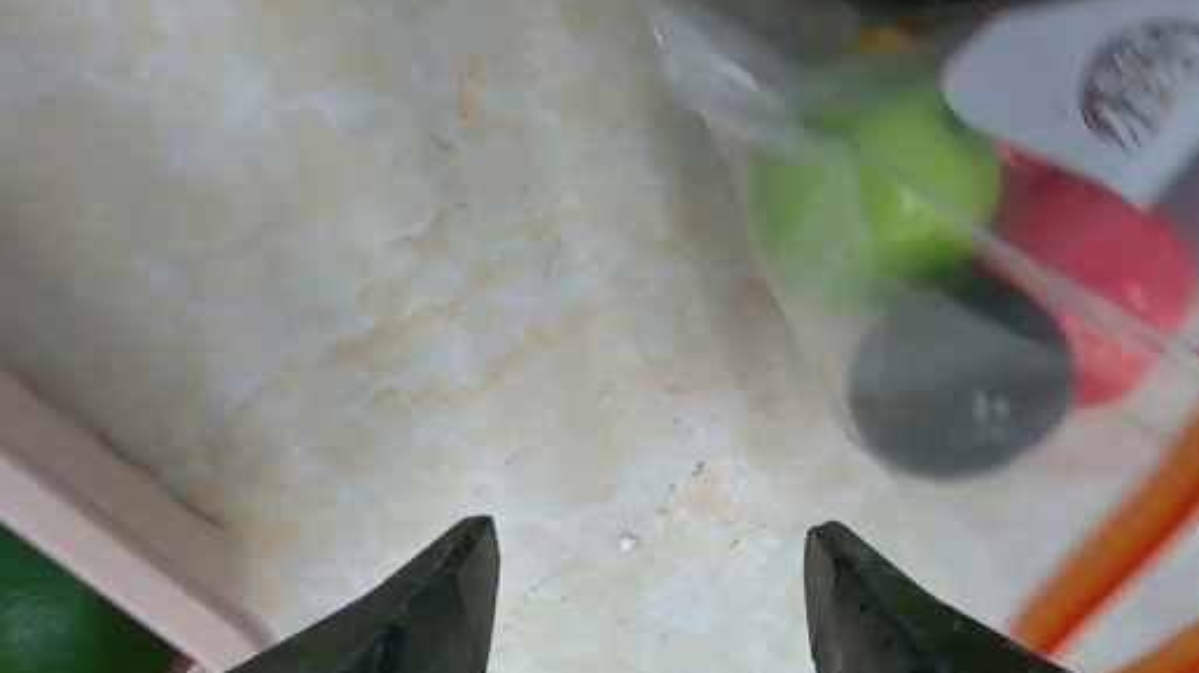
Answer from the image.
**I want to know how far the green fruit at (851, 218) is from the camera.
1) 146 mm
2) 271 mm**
2) 271 mm

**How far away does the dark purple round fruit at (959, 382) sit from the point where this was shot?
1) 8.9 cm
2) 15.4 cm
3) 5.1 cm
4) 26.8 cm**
4) 26.8 cm

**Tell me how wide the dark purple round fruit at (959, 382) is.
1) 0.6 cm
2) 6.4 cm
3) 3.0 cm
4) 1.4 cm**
2) 6.4 cm

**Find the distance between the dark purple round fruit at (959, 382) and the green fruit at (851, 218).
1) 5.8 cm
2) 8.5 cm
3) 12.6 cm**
1) 5.8 cm

